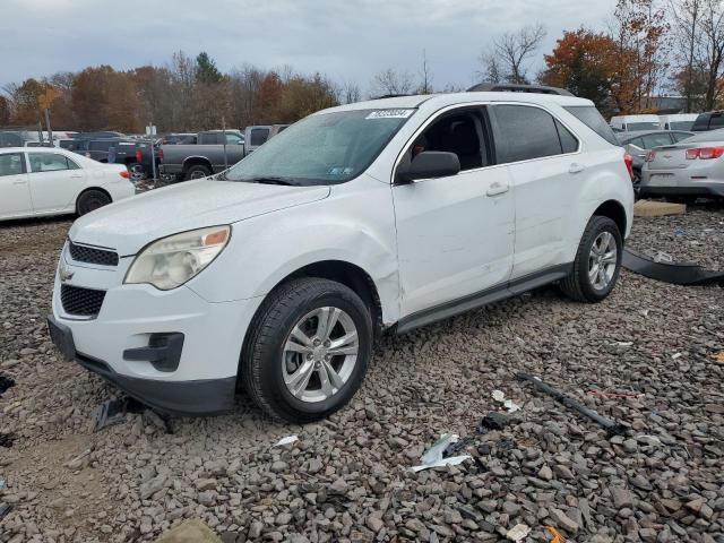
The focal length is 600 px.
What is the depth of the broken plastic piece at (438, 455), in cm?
297.1
